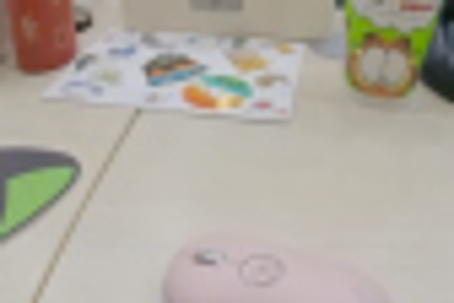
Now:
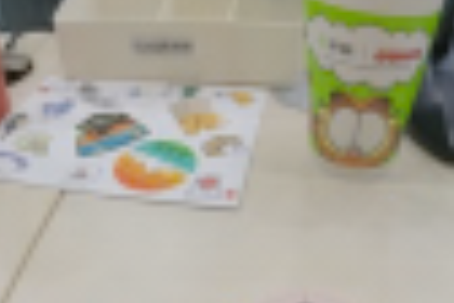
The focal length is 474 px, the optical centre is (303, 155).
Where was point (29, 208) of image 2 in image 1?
[110, 122]
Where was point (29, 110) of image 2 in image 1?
[97, 53]
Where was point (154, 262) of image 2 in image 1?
[224, 157]
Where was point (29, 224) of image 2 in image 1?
[112, 132]
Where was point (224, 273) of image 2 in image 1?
[281, 165]
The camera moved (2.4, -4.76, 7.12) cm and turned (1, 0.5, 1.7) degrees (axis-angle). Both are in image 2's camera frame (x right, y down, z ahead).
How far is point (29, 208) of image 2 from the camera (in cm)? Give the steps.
Same point in image 1: (110, 122)
Lens distortion: too large to triangulate
Estimated depth ≈ 25.7 cm
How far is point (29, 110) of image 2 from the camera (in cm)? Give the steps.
Same point in image 1: (97, 53)
Lens distortion: too large to triangulate
Estimated depth ≈ 34.5 cm
